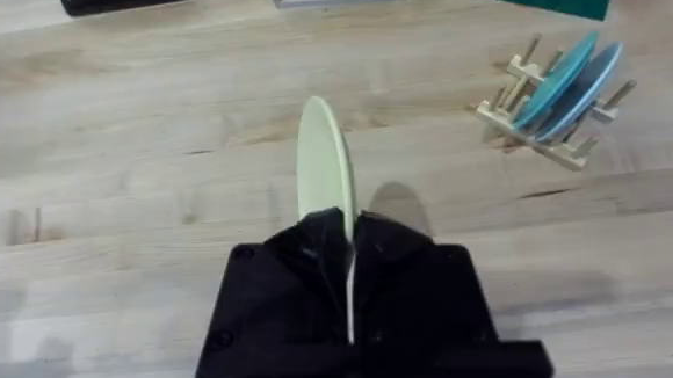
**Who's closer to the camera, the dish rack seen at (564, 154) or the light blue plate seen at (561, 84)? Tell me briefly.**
The light blue plate is nearer.

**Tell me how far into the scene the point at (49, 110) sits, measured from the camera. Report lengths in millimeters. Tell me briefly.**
It's about 582 millimetres away.

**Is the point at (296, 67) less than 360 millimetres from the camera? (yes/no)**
No

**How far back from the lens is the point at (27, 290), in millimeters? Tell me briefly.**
516 millimetres from the camera.

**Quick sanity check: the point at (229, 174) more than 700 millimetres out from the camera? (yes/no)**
No

